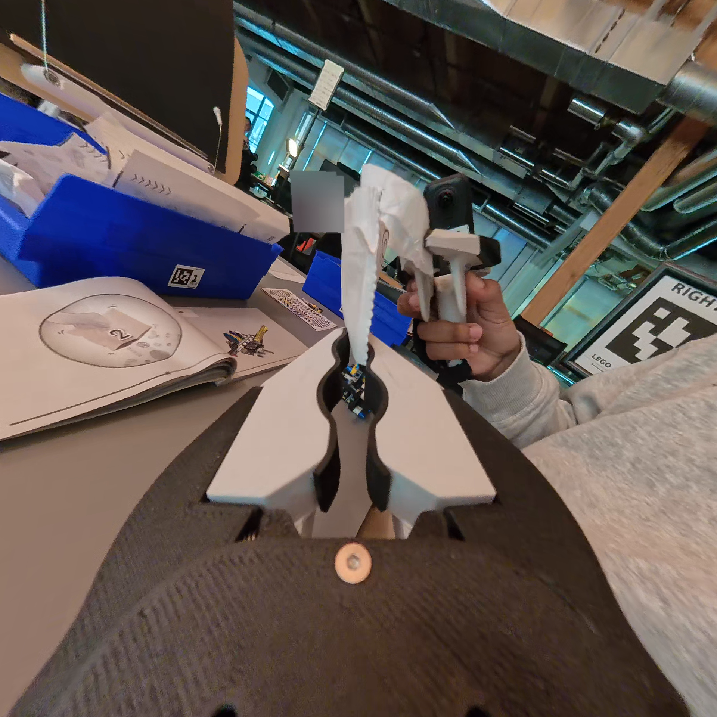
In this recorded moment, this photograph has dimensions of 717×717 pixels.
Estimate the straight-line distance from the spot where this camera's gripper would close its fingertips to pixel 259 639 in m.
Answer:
0.124

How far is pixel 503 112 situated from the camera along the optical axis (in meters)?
3.894

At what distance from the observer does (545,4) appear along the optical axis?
199.4 cm

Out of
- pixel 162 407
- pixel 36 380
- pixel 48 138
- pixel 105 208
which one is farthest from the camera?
pixel 48 138

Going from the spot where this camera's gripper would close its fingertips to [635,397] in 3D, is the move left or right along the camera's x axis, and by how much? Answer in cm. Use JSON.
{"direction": "right", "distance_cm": 26.8}

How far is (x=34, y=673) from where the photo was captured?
4.04 inches

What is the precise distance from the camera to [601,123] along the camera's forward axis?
93.01 inches

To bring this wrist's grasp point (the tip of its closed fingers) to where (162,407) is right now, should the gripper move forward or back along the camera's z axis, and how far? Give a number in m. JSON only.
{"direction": "forward", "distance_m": 0.071}

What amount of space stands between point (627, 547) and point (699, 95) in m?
3.101

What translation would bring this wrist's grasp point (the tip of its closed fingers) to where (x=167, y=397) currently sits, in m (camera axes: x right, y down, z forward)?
(-0.148, 0.045, 0.082)

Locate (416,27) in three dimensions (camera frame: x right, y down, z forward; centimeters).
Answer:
(66.0, -378.2, 344.1)

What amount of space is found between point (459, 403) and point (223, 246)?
376mm

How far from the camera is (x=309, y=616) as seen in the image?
0.145ft

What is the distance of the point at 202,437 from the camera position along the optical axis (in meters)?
0.078

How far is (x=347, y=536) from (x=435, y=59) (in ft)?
17.383

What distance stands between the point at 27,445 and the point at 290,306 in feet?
1.517

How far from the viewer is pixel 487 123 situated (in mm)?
4181

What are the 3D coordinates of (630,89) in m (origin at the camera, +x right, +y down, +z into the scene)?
(1.804, -1.784, 1.992)

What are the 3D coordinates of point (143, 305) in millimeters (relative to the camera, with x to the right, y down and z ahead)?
(-185, -46, 259)

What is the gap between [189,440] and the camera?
21.3cm

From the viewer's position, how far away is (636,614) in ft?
0.464

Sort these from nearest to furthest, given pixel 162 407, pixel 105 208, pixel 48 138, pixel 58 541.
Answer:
pixel 58 541
pixel 162 407
pixel 105 208
pixel 48 138

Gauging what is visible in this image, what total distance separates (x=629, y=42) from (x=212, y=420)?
318.1 centimetres

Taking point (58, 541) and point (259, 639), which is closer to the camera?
point (259, 639)

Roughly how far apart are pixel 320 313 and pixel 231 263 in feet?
0.915

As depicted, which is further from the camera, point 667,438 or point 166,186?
point 166,186

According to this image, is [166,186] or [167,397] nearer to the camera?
[167,397]
